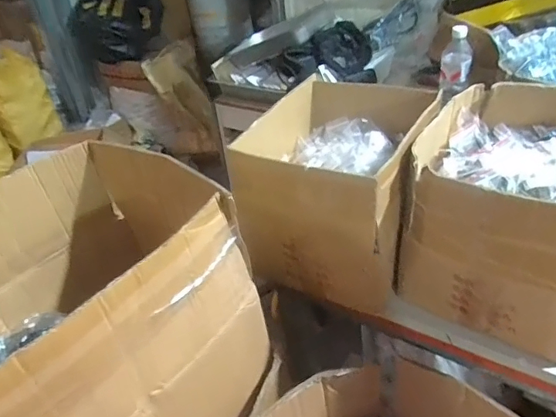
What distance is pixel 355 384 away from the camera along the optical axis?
73.3 cm

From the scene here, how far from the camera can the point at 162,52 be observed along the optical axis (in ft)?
8.343

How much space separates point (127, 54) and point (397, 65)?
5.724 ft

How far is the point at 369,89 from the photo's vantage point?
86.9 cm

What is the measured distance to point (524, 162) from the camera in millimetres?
710

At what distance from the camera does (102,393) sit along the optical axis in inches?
20.27

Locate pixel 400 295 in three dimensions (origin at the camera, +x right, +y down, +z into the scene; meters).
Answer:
(0.192, 0.136, 0.755)

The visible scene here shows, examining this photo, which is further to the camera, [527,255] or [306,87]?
[306,87]

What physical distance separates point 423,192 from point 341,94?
0.337 meters

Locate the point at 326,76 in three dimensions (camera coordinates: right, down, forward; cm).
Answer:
(14.5, -39.9, 144.9)

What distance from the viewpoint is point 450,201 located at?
0.600 m

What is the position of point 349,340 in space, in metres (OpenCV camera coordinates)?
(0.160, 0.294, 1.075)

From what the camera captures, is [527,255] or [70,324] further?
[527,255]

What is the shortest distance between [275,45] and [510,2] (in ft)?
2.197

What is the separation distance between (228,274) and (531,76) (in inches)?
24.69

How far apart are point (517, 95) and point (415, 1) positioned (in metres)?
0.738

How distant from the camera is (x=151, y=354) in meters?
0.554

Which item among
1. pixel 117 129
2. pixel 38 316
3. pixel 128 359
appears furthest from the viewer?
pixel 117 129

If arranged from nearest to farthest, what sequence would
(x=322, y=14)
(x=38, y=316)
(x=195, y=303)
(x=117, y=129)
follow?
(x=195, y=303), (x=38, y=316), (x=322, y=14), (x=117, y=129)

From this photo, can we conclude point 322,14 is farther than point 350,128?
Yes

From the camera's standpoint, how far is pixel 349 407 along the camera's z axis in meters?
0.751

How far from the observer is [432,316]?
71.9cm

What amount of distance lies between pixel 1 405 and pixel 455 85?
1120mm
